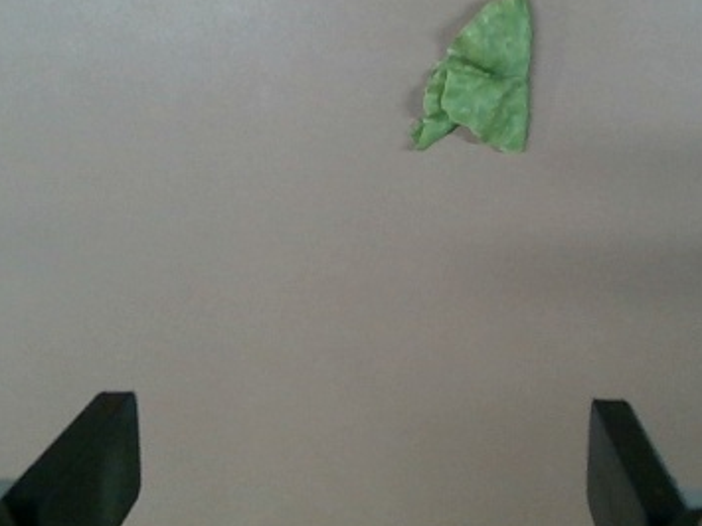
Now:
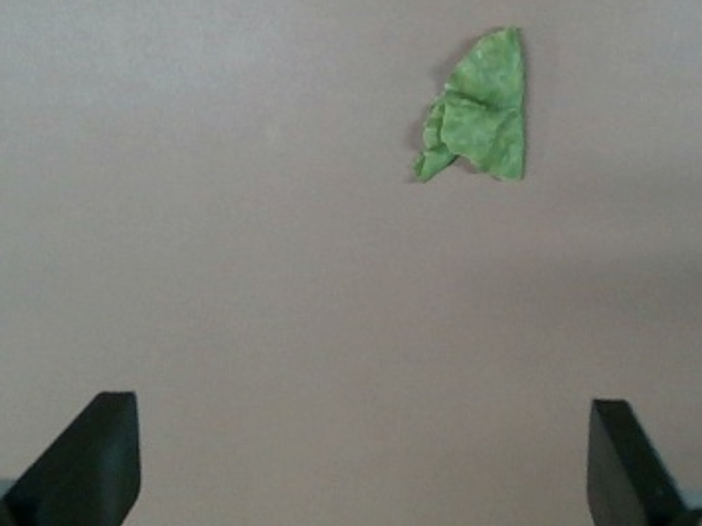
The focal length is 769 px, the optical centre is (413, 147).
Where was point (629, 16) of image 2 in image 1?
out of view
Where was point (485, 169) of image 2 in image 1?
[486, 139]
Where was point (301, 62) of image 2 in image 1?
[298, 19]
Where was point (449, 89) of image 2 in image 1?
[452, 55]
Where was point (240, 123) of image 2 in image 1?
[231, 81]
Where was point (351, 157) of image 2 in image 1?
[346, 121]
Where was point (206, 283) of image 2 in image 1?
[191, 246]
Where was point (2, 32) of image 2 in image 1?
out of view
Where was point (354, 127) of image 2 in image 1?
[352, 90]
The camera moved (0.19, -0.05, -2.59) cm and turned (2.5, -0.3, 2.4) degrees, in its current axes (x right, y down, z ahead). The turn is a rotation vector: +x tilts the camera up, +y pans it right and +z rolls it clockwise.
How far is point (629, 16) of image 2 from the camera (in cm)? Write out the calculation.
Match in image 1: out of view, so can't triangulate
Depth ~ 59.4 cm
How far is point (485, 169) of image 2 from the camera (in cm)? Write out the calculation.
Match in image 1: (486, 139)
Lens distortion: small
Without the rotation = (486, 139) rotated by (-2.5, 0.3, -2.4) degrees = (490, 169)
Disparity in x = 490 - 485 = 5 px, too small to triangulate
Depth ~ 59.1 cm
